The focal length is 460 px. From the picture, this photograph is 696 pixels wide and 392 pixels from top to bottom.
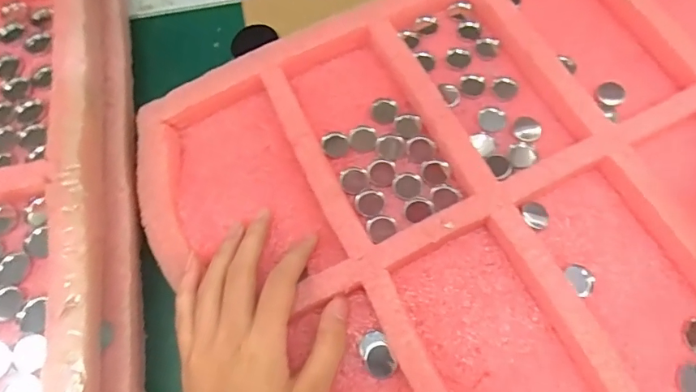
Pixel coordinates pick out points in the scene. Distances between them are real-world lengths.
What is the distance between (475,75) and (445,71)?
21 millimetres

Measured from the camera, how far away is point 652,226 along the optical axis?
0.879 ft

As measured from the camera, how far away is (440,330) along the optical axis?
260 millimetres

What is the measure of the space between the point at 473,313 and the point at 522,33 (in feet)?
0.632

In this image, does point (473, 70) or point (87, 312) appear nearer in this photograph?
point (87, 312)

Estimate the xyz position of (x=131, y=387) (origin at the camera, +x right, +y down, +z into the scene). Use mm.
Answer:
(-114, 101, 243)

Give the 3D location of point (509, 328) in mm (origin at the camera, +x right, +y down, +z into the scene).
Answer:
(90, 74, 259)

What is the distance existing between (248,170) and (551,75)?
0.209 m

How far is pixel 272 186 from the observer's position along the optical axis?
0.294m

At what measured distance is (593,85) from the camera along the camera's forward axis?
0.306 m

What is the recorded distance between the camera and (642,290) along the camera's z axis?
263 millimetres

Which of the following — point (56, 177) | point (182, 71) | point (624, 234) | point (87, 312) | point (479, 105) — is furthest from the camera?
point (182, 71)

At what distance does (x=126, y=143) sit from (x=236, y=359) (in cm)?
16.1

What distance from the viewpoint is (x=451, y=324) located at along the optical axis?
26.1cm

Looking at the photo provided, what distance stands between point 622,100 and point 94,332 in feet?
1.121

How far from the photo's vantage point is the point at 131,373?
245mm

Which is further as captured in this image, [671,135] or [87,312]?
[671,135]

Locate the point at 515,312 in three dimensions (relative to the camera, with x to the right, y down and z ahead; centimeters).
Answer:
(9.5, 6.6, 26.2)

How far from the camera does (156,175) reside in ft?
0.959

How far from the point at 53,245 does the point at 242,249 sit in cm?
9.5

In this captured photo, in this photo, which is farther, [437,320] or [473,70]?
[473,70]

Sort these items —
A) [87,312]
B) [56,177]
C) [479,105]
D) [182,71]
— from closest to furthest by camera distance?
[87,312] < [56,177] < [479,105] < [182,71]

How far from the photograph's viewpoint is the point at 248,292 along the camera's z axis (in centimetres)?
24.3
